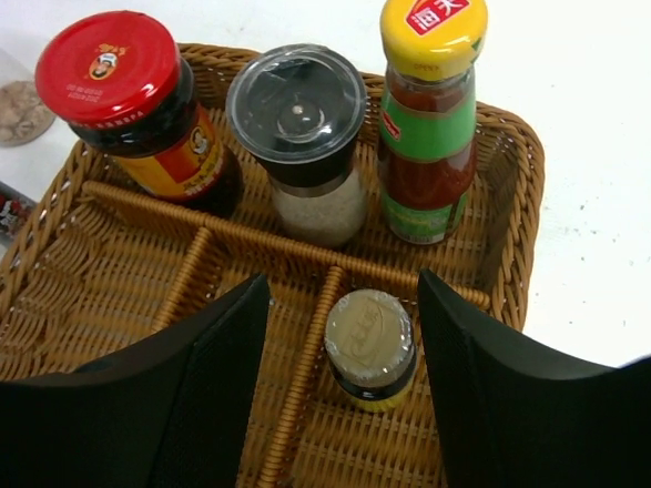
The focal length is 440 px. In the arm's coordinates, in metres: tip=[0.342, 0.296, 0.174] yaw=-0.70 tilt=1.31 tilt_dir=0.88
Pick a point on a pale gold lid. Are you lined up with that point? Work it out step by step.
Pale gold lid: pixel (369, 344)
Where the gripper would land if lowered vertically: (359, 351)
Error right in the image ≈ 0.009 m
Error up in the image ≈ -0.023 m
Image right, in the arm's axes = (cos(yaw), sin(yaw)) = (cos(-0.70), sin(-0.70)) = (0.765, -0.644)
Image up, in the arm's axes = (-sin(yaw), cos(yaw)) = (0.644, 0.765)
Move = error right × image right + error up × image up = 0.009 × (0.765, -0.644) + (-0.023) × (0.644, 0.765) = (-0.008, -0.023) m
New position = tip + move = (0.342, 0.296) + (-0.008, -0.023) = (0.334, 0.273) m
Length of the move = √((-0.008)² + (-0.023)²) = 0.024 m
Lined up (within 0.02 m)? 0.024 ≥ 0.02, so no
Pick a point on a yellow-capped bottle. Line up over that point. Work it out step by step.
Yellow-capped bottle: pixel (430, 100)
Where the gripper would land if lowered vertically: (359, 351)
Error right in the image ≈ 0.033 m
Error up in the image ≈ 0.058 m
Image right, in the arm's axes = (cos(yaw), sin(yaw)) = (cos(-0.70), sin(-0.70)) = (0.765, -0.644)
Image up, in the arm's axes = (-sin(yaw), cos(yaw)) = (0.644, 0.765)
Move = error right × image right + error up × image up = 0.033 × (0.765, -0.644) + 0.058 × (0.644, 0.765) = (0.063, 0.023) m
New position = tip + move = (0.342, 0.296) + (0.063, 0.023) = (0.405, 0.319) m
Length of the move = √(0.063² + 0.023²) = 0.067 m
Lined up to begin with (within 0.02 m)? 0.067 ≥ 0.02, so no
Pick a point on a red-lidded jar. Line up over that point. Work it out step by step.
Red-lidded jar: pixel (122, 89)
Where the gripper would land if lowered vertically: (359, 351)
Error right in the image ≈ -0.100 m
Error up in the image ≈ 0.094 m
Image right, in the arm's axes = (cos(yaw), sin(yaw)) = (cos(-0.70), sin(-0.70)) = (0.765, -0.644)
Image up, in the arm's axes = (-sin(yaw), cos(yaw)) = (0.644, 0.765)
Move = error right × image right + error up × image up = -0.100 × (0.765, -0.644) + 0.094 × (0.644, 0.765) = (-0.016, 0.136) m
New position = tip + move = (0.342, 0.296) + (-0.016, 0.136) = (0.326, 0.432) m
Length of the move = √((-0.016)² + 0.136²) = 0.137 m
Lined up to begin with (within 0.02 m)? 0.137 ≥ 0.02, so no
